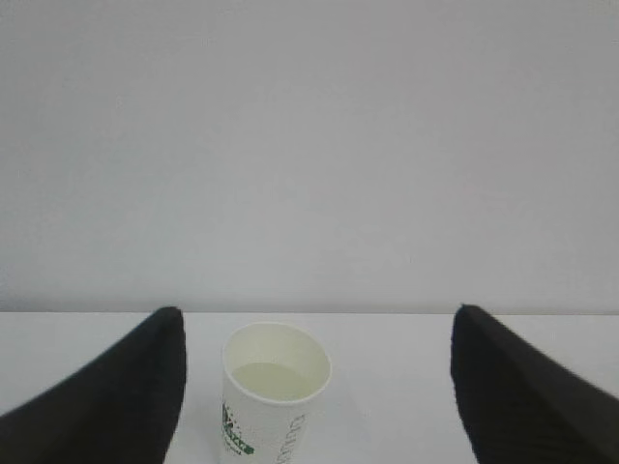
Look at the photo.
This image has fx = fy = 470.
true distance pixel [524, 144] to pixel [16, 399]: 56.8cm
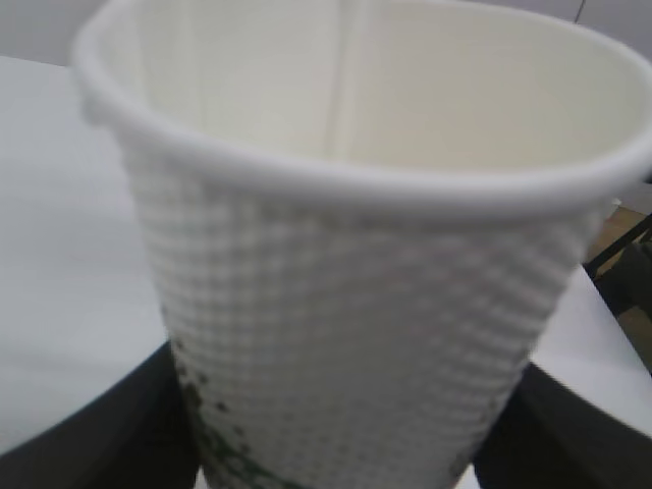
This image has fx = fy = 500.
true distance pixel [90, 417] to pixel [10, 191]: 32.8cm
